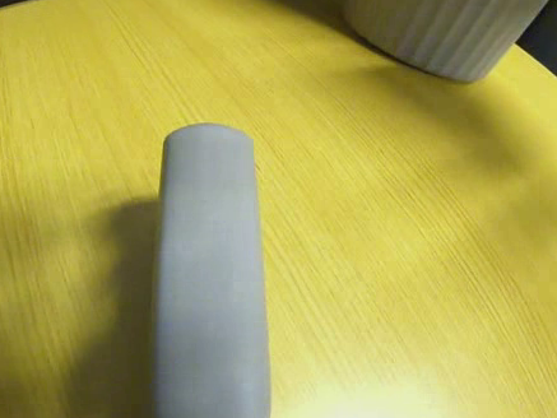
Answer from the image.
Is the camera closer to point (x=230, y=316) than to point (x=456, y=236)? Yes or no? Yes.
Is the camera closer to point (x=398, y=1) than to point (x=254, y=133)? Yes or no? No.
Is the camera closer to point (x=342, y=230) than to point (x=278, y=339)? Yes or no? No.
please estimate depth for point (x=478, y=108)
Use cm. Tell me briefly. Somewhere near 33.8 centimeters.
